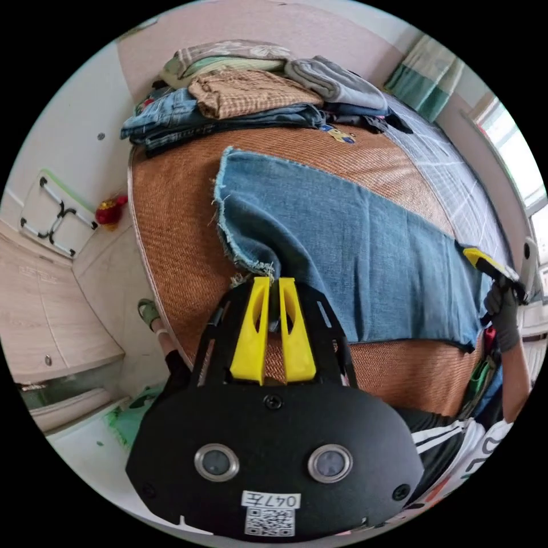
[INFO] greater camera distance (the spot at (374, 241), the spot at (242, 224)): The spot at (374, 241).
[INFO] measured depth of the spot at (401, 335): 34.9 cm.
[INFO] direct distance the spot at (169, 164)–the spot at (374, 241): 64.0 cm.
